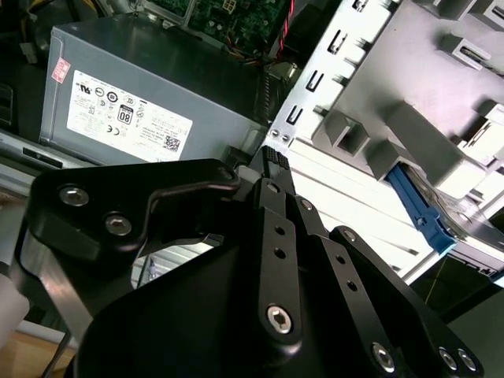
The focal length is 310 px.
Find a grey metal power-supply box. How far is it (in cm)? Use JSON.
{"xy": [138, 92], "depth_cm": 19.5}
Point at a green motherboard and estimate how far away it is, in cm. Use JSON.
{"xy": [250, 23], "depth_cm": 29.4}
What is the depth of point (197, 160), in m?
0.113
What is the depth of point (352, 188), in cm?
41.1
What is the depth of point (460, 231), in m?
0.258
